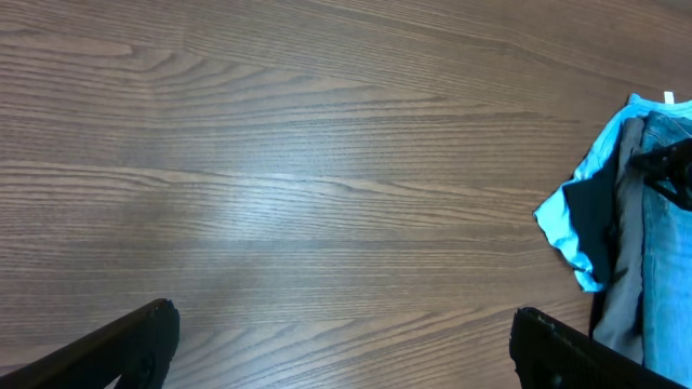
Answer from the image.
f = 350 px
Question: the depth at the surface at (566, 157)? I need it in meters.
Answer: 0.548 meters

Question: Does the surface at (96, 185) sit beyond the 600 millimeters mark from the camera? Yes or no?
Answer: no

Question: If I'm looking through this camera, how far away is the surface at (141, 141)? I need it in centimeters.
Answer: 34.4 centimeters

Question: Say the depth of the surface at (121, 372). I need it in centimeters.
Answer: 7.3 centimeters

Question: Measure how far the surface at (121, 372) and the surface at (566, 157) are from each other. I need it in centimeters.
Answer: 62.3 centimeters

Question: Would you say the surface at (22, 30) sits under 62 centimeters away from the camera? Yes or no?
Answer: yes

